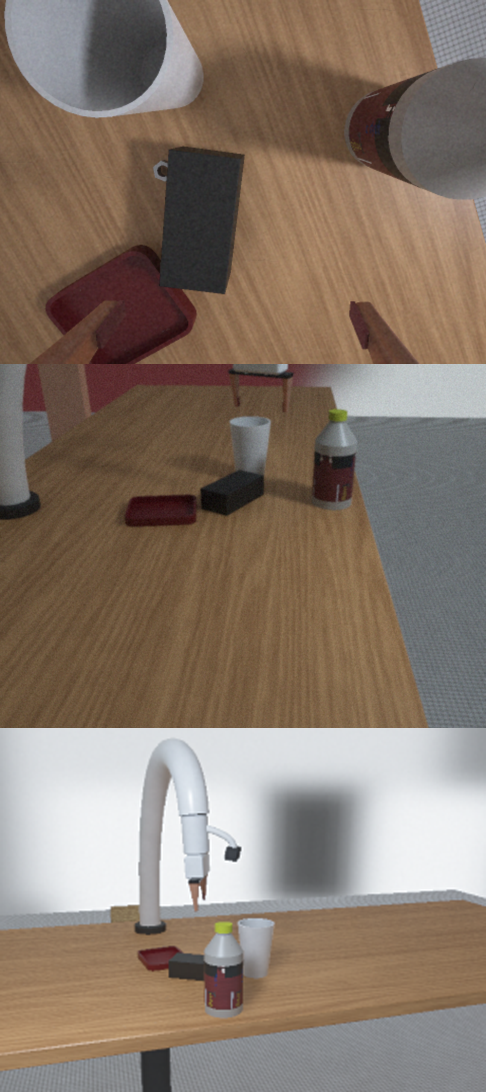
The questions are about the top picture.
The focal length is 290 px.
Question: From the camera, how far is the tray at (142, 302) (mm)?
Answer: 293 mm

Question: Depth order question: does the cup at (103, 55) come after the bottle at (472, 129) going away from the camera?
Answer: Yes

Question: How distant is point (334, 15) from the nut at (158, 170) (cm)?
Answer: 19.8 cm

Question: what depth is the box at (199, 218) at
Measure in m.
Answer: 0.233 m

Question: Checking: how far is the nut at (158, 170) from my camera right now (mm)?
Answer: 264 mm

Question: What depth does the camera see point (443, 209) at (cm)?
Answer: 25.1 cm

